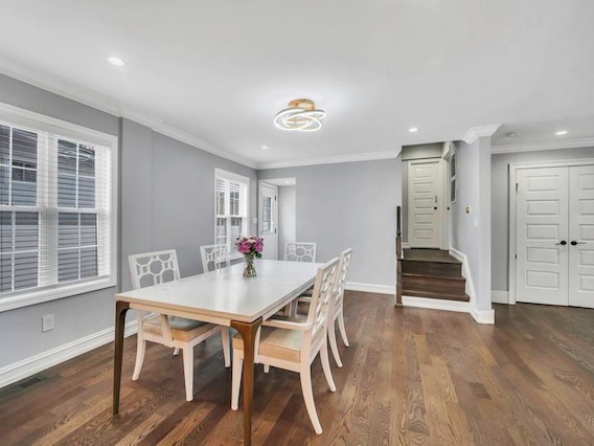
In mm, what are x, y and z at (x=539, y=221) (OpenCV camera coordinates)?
(3673, -24, 4230)

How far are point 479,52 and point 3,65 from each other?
3502 mm

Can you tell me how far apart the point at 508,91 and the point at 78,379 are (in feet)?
14.5

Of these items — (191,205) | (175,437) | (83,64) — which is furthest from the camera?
(191,205)

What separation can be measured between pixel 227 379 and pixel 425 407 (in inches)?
57.4

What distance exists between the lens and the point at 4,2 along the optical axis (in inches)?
55.1

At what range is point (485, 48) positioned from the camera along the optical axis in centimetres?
188

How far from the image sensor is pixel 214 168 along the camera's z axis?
4.34 metres

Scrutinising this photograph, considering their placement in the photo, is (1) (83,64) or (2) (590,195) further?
(2) (590,195)

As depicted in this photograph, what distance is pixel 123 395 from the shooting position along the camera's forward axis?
1.85 m

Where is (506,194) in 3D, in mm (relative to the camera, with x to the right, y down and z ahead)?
(3291, -454, 4352)

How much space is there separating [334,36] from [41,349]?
3.32m

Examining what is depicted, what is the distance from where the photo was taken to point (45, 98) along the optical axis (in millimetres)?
2180

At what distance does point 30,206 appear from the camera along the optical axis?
2.10 meters

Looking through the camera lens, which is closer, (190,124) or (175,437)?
(175,437)

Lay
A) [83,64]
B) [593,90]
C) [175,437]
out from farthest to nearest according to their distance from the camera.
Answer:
1. [593,90]
2. [83,64]
3. [175,437]

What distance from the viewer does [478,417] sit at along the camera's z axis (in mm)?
1787

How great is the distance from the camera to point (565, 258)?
13.6ft

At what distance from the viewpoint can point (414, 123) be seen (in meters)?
3.33

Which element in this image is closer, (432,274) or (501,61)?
(501,61)

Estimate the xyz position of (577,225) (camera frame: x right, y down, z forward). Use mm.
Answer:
(4096, 38, 4093)

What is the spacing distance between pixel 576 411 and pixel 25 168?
14.7 feet

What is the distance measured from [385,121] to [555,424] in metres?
2.99
